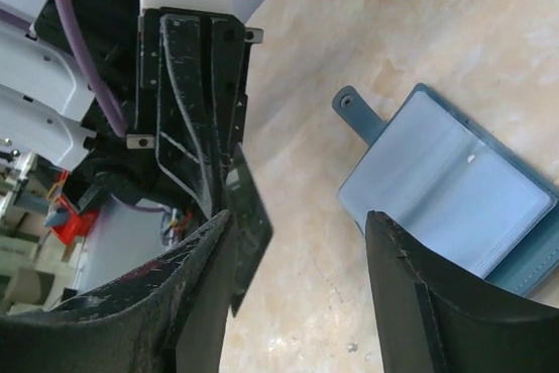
### Based on this wrist cam shot, is the teal-blue card holder near 462,191 left of where the TCP is now?
A. Yes
B. No
B. No

### Robot, how far forward along the gripper's pointing direction is the teal-blue card holder near 462,191 from your fingertips?
A. 3.9 cm
B. 6.1 cm
B. 6.1 cm

